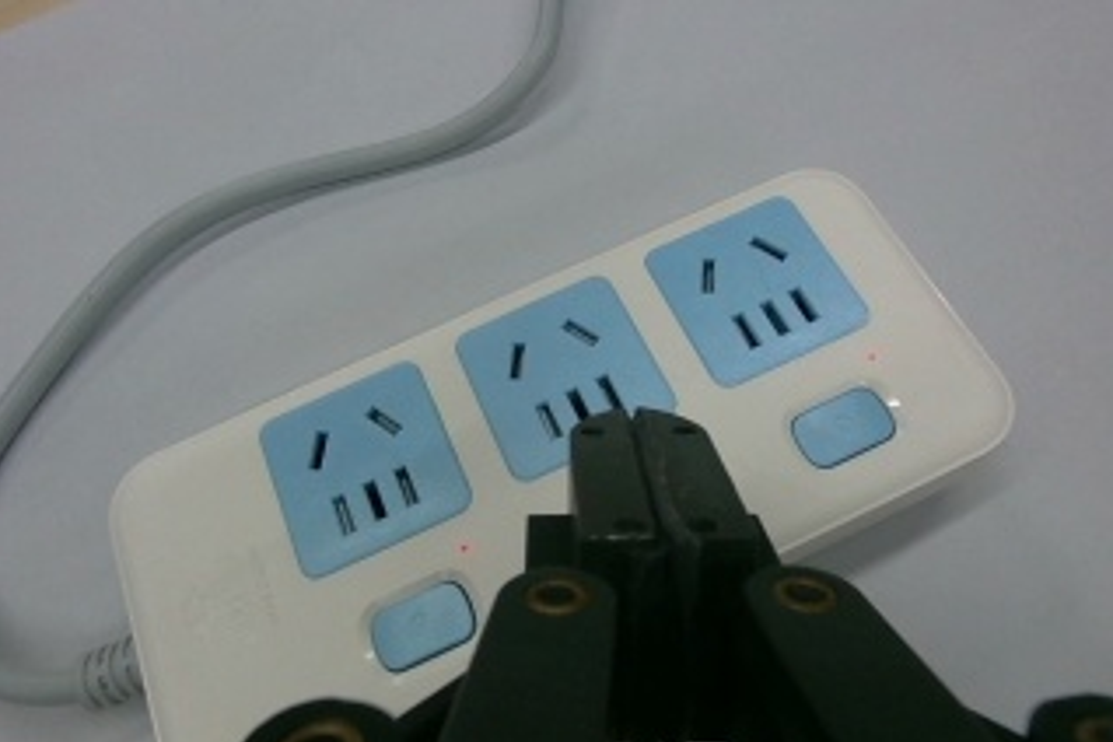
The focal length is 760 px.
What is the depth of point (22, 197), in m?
0.218
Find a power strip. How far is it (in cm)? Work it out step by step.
Position in the image: (320, 526)
Edge pixels: (139, 649), (942, 302)
Apparent size = sqrt((942 - 139)^2 + (649 - 302)^2) = 875 px
Physical size ≈ 16.6 cm
Distance = focal length * physical size / apparent size = 760 * 16.6 / 875 = 14.4 cm
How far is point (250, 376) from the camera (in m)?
0.190
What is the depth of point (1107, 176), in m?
0.191
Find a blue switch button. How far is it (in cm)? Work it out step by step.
Position in the image: (845, 425)
Edge pixels: (804, 447), (885, 406)
Apparent size = sqrt((885 - 804)^2 + (447 - 406)^2) = 91 px
Physical size ≈ 1.7 cm
Distance = focal length * physical size / apparent size = 760 * 1.7 / 91 = 14.2 cm
